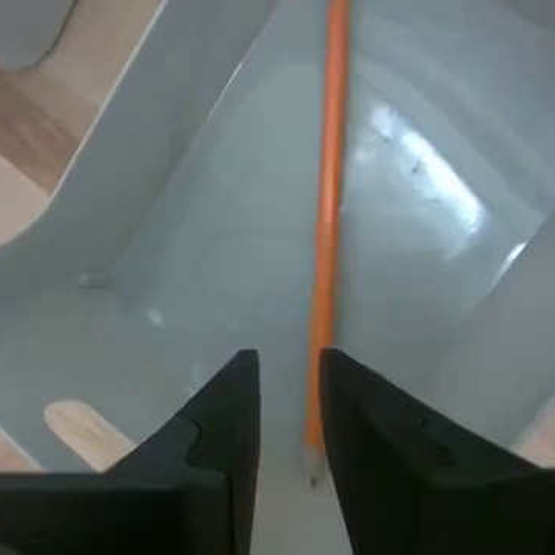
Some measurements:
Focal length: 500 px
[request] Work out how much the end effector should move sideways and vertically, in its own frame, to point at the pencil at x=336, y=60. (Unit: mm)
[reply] Right by 23 millimeters, up by 66 millimeters.
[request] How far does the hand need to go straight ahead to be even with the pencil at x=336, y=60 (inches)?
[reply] Approx. 4.0 inches.
